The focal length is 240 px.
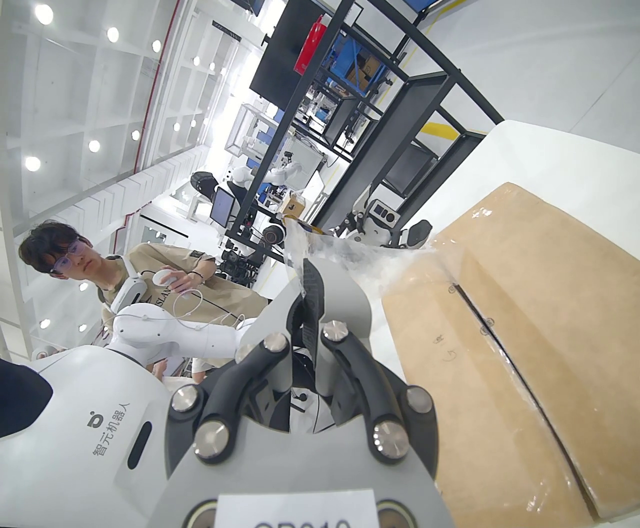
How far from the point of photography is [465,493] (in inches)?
7.63

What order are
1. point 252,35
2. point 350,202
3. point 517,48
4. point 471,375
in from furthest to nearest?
point 252,35 → point 517,48 → point 350,202 → point 471,375

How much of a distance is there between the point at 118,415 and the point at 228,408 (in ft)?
1.401

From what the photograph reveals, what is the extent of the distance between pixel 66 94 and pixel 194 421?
480.7 cm

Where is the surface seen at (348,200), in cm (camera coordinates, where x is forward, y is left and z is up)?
(89.4, -12.4, 24.4)

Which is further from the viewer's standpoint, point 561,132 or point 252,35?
point 252,35

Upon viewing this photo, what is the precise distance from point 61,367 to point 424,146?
1.855 m

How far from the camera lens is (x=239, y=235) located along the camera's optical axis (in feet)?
2.858

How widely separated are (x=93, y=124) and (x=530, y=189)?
17.033 ft

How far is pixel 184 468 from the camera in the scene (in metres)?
0.052

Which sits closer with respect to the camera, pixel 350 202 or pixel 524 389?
pixel 524 389

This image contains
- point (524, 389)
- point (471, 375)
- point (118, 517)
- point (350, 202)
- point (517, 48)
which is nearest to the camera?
point (524, 389)

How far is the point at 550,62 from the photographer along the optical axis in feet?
3.513

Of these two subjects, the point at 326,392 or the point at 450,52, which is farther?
the point at 450,52

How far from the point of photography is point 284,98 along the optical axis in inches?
109.98

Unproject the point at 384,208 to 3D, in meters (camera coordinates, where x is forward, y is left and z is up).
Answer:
(0.472, -0.137, 0.113)

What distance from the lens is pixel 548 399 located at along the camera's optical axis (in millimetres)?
172

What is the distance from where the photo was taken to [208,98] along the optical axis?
4.605m

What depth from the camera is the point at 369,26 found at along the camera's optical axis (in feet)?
8.890

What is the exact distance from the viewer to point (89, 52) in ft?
8.964

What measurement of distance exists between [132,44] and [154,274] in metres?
4.672

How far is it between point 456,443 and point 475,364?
0.244 ft

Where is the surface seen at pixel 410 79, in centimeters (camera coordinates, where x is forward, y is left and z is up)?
(82.1, -34.6, 68.1)
